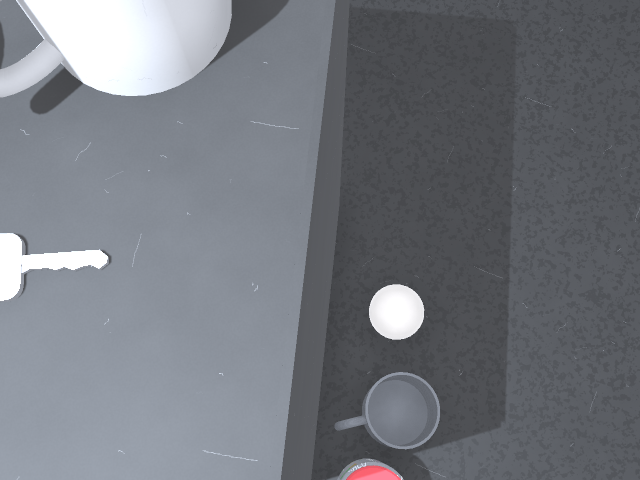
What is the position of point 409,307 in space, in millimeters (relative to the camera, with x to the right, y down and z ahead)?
(108, 81, 814)

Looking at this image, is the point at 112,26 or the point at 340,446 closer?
the point at 112,26

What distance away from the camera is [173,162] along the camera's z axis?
268 millimetres

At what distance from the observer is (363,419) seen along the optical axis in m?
0.77

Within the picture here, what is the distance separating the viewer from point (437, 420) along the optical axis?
761 millimetres

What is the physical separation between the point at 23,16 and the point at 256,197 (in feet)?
0.43

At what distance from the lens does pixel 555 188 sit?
92.3 centimetres

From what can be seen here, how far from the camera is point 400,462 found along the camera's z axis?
2.717 feet

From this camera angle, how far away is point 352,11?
1004 mm

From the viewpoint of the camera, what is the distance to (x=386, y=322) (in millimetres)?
816

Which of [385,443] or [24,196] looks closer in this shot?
[24,196]

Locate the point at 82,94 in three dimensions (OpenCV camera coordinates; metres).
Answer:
(-0.097, -0.060, 0.277)

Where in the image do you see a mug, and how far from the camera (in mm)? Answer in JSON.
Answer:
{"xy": [398, 411], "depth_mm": 841}

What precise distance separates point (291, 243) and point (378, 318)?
577 millimetres

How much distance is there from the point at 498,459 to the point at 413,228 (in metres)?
0.31

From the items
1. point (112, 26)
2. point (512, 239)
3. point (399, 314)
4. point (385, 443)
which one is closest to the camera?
point (112, 26)

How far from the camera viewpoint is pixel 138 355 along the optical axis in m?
0.25

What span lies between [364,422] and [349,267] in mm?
212
